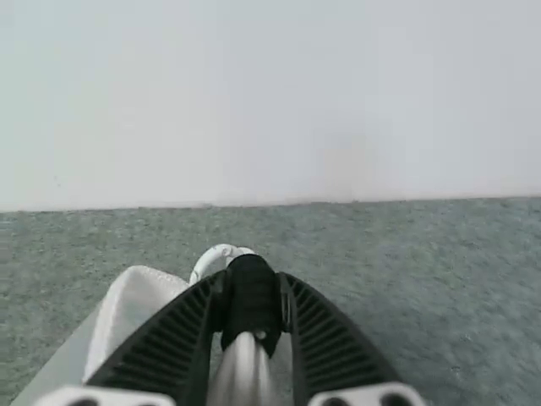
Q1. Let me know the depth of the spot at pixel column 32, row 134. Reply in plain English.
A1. By my estimate, the spot at pixel column 32, row 134 is 15.9 inches from the camera.

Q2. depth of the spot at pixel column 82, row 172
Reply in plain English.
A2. From the lens, the spot at pixel column 82, row 172 is about 17.2 inches away.

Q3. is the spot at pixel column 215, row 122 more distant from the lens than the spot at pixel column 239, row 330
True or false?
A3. true

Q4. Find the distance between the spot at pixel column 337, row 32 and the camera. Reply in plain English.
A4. In this image, the depth of the spot at pixel column 337, row 32 is roughly 13.2 inches.

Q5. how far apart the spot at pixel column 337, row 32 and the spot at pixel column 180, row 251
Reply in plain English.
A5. The estimated distance from the spot at pixel column 180, row 251 to the spot at pixel column 337, row 32 is 10.3 inches.

